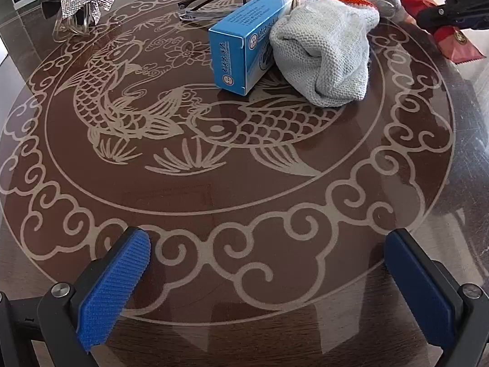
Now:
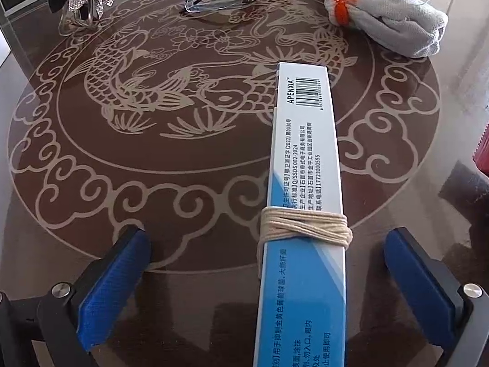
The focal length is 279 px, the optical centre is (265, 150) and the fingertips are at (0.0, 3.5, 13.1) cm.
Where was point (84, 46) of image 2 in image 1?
[78, 56]
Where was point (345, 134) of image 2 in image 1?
[346, 177]
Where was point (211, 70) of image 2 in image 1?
[205, 92]
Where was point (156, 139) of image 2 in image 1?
[140, 173]
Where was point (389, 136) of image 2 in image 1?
[395, 179]
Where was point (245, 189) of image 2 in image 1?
[231, 238]
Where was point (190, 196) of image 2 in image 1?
[173, 242]
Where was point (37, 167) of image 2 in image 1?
[23, 190]
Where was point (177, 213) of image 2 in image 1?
[159, 259]
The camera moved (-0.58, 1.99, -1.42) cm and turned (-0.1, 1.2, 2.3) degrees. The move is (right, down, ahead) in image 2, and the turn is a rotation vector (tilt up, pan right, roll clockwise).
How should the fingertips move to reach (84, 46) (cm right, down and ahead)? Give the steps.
Match in image 1: (78, 56)
Lens distortion: too large to triangulate
Estimated depth ~ 21.3 cm
Right of the camera ~ -17.2 cm
Down from the camera ~ -9.9 cm
From the fingertips = (right, down, depth) - fingertips = (-17.2, -9.9, 21.3) - (0.0, 3.5, 13.1) = (-17.2, -13.4, 8.2) cm
If I closed now, would that point be between the fingertips? no
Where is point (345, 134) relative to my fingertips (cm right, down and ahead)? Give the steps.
Match in image 1: (346, 177)
Lens distortion: small
With the camera's turn undone = (346, 177) rotated by (0.1, -1.2, -2.3) degrees = (341, 173)
Shift in y = 173 - 134 = 39 px
Pixels from centre = 173 - 150 = 23 px
Depth = (focal length * move down - pixels from centre * move ahead) / shift = (279 * 1.99 - 23 * (-1.42)) / 39 = (555.21 - (-32.66)) / 39 = 587.87 / 39 = 15.1 cm
Right of the camera ~ 4.5 cm
Down from the camera ~ -0.9 cm
From the fingertips = (right, down, depth) - fingertips = (4.5, -0.9, 15.1) - (0.0, 3.5, 13.1) = (4.5, -4.4, 2.0) cm
If I closed now, would that point be between the fingertips? no
